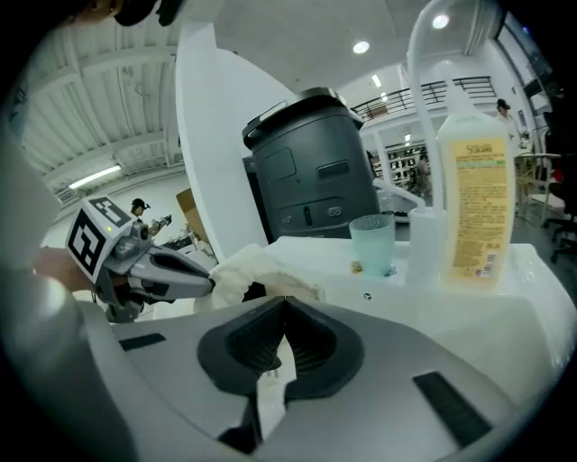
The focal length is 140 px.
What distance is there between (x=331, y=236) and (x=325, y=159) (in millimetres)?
311

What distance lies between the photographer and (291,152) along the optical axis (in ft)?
1.714

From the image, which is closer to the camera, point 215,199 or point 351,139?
point 351,139

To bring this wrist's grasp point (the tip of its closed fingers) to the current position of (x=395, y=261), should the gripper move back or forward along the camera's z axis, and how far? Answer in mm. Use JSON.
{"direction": "forward", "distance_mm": 113}

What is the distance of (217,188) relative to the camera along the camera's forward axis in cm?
53.6

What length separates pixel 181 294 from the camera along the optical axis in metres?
0.125

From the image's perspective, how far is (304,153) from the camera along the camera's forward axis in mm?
500

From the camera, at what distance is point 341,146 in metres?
0.442

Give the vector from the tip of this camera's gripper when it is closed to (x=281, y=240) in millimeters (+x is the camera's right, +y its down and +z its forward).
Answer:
(-19, -8, 398)

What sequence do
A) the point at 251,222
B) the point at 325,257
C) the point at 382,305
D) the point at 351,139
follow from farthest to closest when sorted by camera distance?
the point at 251,222 → the point at 351,139 → the point at 325,257 → the point at 382,305

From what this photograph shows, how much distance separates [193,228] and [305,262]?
161.6 cm

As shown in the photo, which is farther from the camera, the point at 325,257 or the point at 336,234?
the point at 336,234

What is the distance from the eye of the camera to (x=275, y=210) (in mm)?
672

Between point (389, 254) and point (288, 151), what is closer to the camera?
point (389, 254)

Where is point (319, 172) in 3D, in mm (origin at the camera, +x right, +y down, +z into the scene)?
(120, -216, 499)

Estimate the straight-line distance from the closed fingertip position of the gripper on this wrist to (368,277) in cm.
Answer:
20.1

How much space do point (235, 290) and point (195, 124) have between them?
2.299 feet

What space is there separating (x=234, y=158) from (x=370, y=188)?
610 mm

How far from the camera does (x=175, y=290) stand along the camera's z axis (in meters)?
0.120

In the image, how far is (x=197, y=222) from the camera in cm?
144.2

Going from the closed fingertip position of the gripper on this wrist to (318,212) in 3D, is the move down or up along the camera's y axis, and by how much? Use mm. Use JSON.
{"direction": "up", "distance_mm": 119}

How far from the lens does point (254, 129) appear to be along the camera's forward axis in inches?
20.09

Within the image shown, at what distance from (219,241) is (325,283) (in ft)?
1.500

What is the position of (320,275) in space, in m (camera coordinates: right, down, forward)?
(0.073, 0.107, 0.296)

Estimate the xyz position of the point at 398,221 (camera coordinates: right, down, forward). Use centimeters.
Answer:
(132.6, -8.5, 139.1)

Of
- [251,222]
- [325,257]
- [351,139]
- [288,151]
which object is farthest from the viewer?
[251,222]

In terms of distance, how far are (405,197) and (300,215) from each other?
456 millimetres
